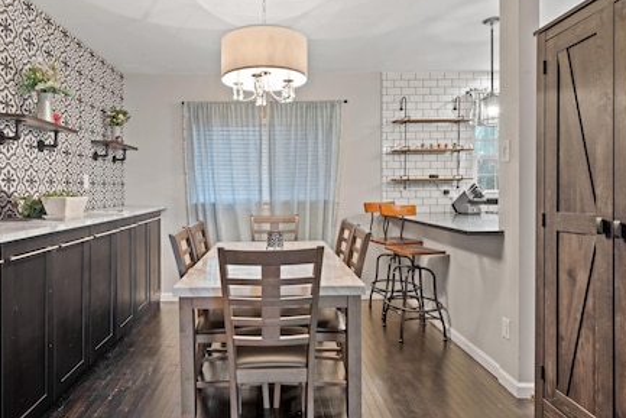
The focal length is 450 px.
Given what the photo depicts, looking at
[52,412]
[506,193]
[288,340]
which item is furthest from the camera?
[506,193]

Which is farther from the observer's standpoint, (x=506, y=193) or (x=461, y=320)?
(x=461, y=320)

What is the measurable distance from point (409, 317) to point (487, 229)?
1525 millimetres

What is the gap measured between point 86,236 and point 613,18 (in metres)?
2.74

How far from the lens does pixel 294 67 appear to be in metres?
2.60

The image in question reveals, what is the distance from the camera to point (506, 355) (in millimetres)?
3008

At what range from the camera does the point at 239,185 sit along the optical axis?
4888 mm

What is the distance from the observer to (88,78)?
12.8 feet

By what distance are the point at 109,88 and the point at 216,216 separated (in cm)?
173

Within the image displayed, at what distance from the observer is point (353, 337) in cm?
219

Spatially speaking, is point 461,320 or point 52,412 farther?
point 461,320

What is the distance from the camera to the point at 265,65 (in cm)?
249

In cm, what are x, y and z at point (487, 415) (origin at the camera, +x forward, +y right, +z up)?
(258, 93, -111)

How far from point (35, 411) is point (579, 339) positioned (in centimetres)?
241

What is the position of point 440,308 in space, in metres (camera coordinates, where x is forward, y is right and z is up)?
(3.86, 1.03, -0.82)

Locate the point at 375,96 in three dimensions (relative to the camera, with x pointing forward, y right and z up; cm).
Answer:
(507, 67, 126)

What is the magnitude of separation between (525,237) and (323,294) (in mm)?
1488

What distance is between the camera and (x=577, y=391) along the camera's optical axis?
66.3 inches

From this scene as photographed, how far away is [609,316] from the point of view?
1540 mm

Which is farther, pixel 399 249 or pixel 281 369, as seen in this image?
pixel 399 249

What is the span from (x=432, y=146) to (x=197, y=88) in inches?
105

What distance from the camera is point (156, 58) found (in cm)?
423

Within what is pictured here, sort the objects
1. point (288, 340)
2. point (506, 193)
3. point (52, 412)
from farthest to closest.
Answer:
point (506, 193)
point (52, 412)
point (288, 340)
